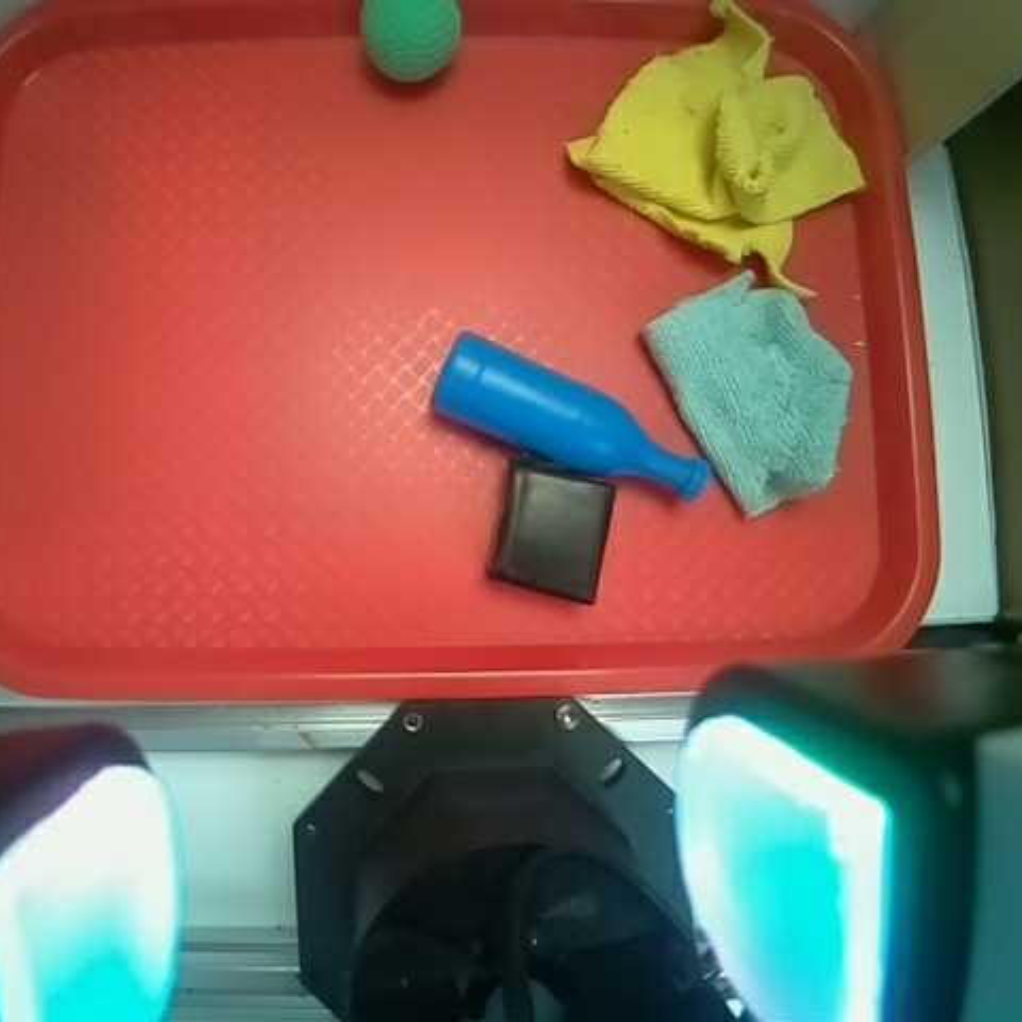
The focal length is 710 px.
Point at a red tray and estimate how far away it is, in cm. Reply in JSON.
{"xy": [216, 599], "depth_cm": 28.5}
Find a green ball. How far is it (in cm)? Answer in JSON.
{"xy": [409, 33], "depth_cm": 26.4}
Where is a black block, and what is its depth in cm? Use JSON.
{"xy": [554, 535], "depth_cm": 27.5}
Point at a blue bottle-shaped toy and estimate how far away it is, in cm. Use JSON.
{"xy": [569, 418], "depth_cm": 26.6}
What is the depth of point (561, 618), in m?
0.288
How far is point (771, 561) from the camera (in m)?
0.292
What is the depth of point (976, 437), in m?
0.315
